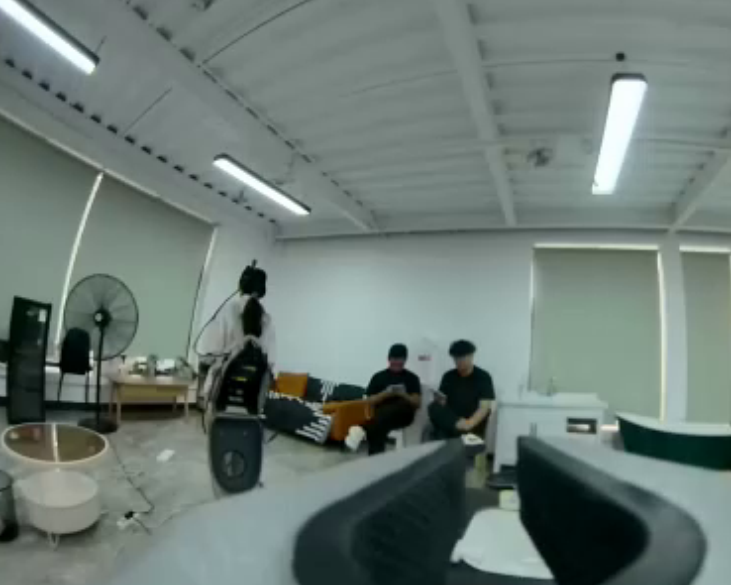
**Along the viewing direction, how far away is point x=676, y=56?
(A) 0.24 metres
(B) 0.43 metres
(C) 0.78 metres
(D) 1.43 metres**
(C) 0.78 metres

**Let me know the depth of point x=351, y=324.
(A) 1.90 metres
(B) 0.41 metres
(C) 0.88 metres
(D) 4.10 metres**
(D) 4.10 metres

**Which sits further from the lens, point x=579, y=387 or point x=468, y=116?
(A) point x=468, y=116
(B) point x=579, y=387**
(B) point x=579, y=387

